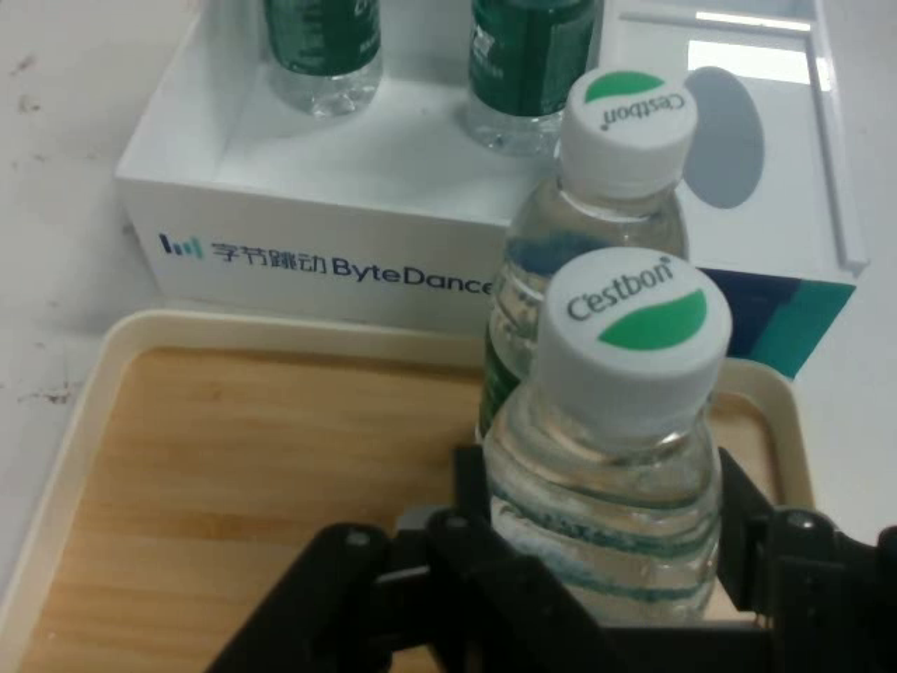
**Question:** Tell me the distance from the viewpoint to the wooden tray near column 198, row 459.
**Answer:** approx. 0.361 m

